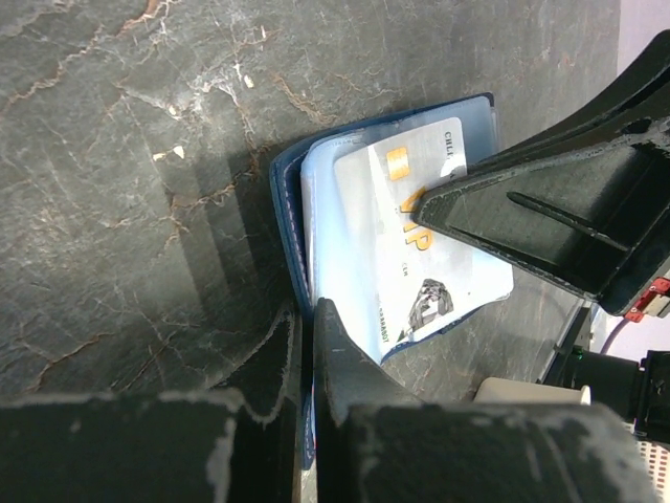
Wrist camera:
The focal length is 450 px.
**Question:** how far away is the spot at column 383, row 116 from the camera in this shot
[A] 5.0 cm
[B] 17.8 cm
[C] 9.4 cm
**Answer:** B

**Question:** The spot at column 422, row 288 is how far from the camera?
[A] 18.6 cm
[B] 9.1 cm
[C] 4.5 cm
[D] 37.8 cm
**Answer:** A

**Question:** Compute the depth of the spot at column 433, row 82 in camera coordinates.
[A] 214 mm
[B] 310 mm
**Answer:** A

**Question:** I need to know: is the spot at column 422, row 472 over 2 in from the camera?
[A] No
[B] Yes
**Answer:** A

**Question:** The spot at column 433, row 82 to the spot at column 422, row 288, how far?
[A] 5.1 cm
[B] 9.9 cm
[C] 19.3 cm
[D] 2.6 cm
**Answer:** B

